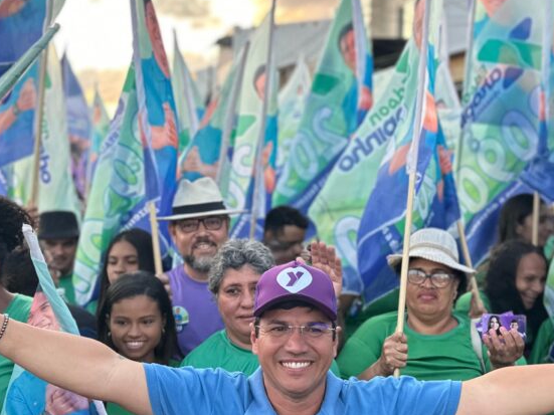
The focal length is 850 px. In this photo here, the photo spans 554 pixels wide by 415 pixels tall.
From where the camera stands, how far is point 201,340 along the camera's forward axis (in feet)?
13.6

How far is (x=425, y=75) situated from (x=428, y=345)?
4.64 feet

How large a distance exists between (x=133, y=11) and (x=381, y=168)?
5.70ft

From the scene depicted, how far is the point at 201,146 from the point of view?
6746mm

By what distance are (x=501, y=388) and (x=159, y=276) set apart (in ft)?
7.42

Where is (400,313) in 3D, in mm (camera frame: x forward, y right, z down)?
(3242, 473, 404)

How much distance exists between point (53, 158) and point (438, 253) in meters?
4.51

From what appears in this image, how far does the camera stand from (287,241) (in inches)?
223

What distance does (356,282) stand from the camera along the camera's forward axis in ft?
15.8

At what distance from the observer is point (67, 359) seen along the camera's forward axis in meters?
2.19

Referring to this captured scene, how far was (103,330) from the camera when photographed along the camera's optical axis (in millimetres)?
3651

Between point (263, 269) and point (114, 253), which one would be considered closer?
point (263, 269)

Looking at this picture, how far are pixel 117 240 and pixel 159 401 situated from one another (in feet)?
9.89

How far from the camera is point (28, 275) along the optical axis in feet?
14.6

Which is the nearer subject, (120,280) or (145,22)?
(120,280)

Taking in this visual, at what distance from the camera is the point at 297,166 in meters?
7.56

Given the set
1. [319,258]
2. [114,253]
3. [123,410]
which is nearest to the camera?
[123,410]

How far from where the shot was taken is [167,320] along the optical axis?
3.62m

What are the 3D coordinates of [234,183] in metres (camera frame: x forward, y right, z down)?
(8.32, -0.41, -0.24)

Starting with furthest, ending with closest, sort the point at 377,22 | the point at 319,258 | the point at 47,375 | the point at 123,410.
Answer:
the point at 377,22 > the point at 319,258 > the point at 123,410 > the point at 47,375

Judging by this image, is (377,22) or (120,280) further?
(377,22)

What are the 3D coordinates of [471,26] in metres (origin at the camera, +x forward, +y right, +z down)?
(6.90, 1.57, -1.47)

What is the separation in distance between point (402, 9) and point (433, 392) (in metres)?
35.4
